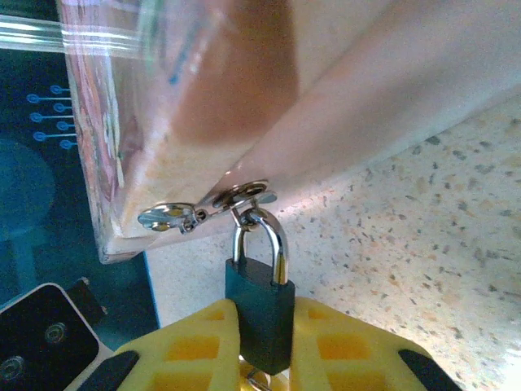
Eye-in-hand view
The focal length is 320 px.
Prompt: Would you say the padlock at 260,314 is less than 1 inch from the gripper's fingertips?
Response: yes

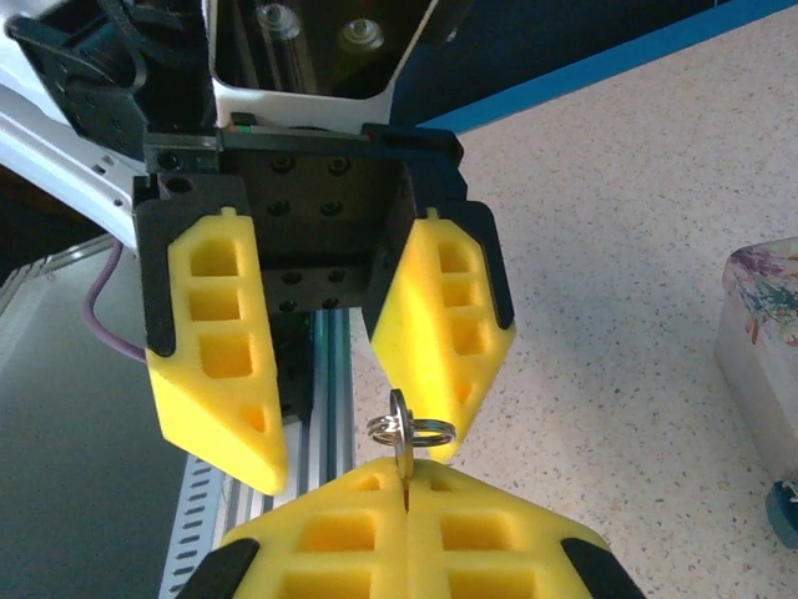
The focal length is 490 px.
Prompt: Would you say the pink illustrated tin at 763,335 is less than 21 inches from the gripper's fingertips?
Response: yes

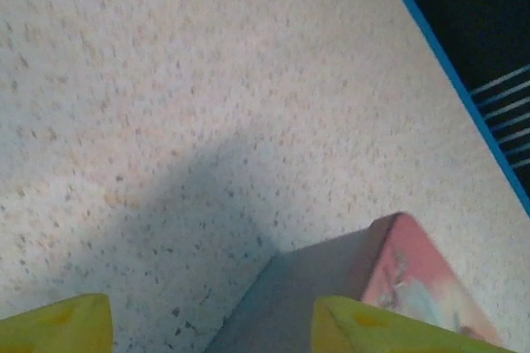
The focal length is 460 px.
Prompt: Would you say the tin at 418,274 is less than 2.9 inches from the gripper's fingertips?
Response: no

